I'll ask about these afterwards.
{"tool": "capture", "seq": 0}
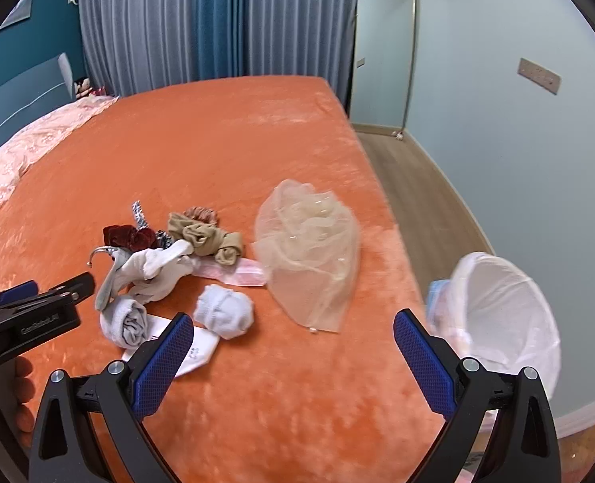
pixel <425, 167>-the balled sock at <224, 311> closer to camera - The balled sock at <224, 311>.
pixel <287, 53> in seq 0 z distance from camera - 146.2cm.
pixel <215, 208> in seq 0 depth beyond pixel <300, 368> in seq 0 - 16.6cm.
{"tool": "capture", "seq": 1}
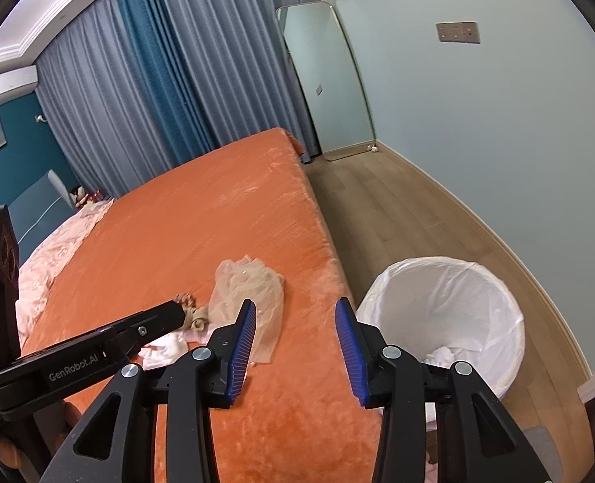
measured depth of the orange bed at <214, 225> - 70.9cm.
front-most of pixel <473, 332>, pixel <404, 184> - Pixel <473, 332>.
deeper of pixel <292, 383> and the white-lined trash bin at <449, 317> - The white-lined trash bin at <449, 317>.
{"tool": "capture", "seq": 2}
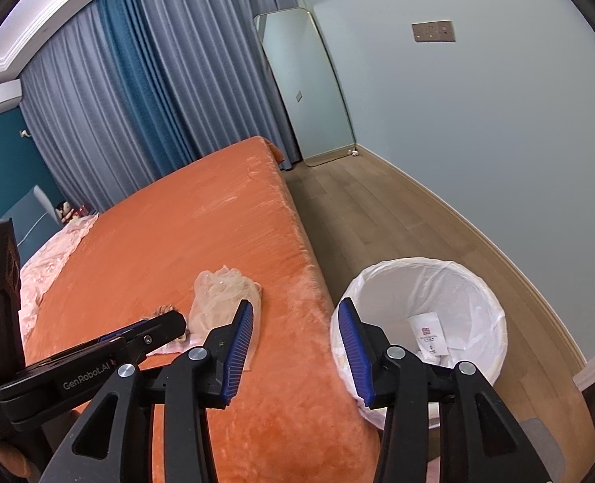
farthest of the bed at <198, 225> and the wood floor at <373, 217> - The wood floor.
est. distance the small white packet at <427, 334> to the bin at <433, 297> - 9.4cm.
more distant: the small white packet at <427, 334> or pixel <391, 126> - Pixel <391, 126>.
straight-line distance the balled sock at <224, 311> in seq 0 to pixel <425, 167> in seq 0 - 172.2cm.
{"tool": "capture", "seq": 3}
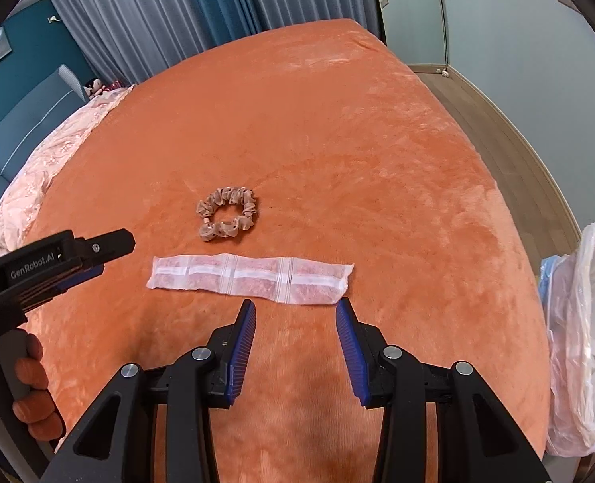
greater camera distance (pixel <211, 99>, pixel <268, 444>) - Pixel <211, 99>.
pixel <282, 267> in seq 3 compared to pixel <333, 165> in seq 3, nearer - Pixel <282, 267> in seq 3.
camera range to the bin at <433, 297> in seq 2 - 38.9cm.
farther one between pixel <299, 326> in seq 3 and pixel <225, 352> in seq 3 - Pixel <299, 326> in seq 3.
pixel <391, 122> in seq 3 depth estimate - 29.2cm.
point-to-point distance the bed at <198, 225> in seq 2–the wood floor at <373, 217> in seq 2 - 93.4cm.
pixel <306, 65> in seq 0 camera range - 154.2cm.
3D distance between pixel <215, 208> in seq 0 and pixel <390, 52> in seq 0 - 197.6cm.
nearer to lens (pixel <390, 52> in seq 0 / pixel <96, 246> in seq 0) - Pixel <96, 246> in seq 0.
